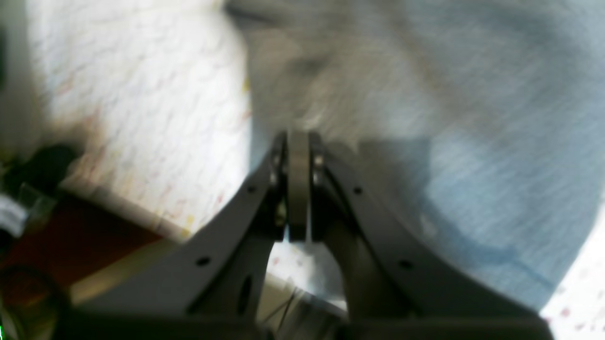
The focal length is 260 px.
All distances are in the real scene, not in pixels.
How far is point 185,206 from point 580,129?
0.36m

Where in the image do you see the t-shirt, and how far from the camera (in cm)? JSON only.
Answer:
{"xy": [472, 142], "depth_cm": 15.7}

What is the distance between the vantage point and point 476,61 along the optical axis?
5.85 inches

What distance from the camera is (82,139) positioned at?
382mm

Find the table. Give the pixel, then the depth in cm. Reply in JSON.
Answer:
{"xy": [142, 94], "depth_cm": 29.9}

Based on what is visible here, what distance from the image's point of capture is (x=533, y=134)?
0.15 m

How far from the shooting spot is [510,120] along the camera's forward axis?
0.490ft

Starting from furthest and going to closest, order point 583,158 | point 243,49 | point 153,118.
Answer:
point 153,118 → point 243,49 → point 583,158

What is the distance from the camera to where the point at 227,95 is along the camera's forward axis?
24.8 cm

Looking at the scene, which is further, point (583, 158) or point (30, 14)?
point (30, 14)

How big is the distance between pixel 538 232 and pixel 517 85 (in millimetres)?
88

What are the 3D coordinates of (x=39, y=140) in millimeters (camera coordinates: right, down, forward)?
(-451, -51, 436)

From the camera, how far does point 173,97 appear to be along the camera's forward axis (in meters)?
0.28

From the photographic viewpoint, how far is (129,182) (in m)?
0.36

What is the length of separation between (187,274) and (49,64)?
1.599 feet

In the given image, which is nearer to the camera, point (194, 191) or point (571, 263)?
point (571, 263)

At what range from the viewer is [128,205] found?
0.38 meters

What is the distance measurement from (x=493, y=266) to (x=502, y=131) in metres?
0.09

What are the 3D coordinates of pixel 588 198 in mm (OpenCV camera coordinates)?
(164, 16, 146)
